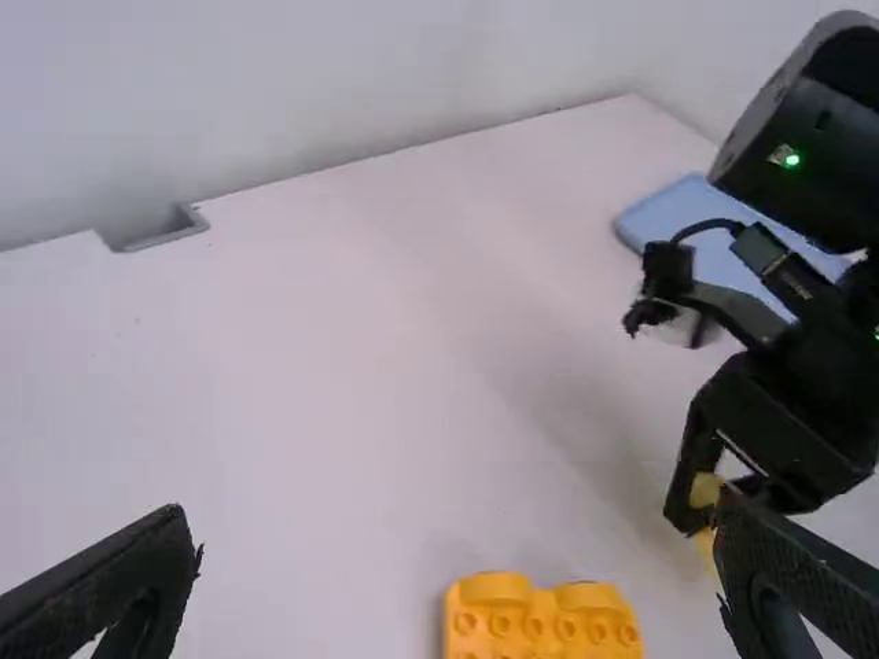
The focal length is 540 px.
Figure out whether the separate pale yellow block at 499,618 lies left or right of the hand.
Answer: right
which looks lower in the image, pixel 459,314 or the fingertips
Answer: the fingertips
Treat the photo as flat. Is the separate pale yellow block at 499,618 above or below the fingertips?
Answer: below
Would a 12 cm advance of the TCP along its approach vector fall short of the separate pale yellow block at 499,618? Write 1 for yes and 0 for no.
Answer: 0
